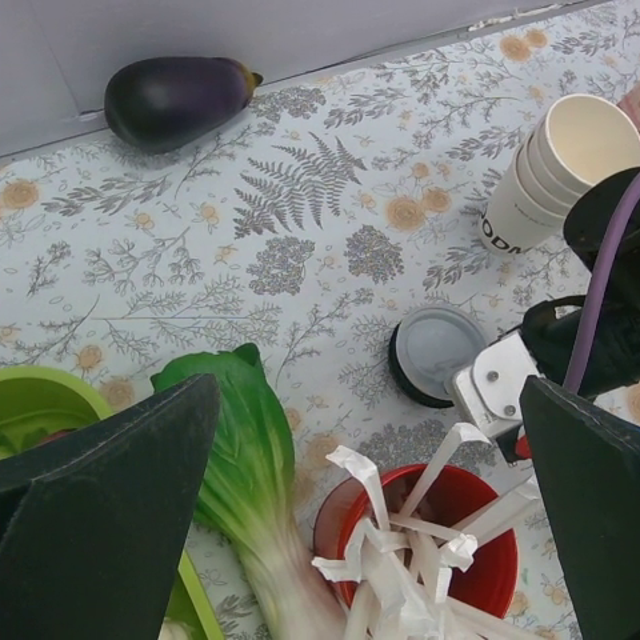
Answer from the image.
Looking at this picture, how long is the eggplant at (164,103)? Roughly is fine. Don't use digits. five inches
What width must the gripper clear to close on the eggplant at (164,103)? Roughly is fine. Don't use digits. three inches
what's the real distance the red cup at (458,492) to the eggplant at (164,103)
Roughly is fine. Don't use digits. sixteen inches
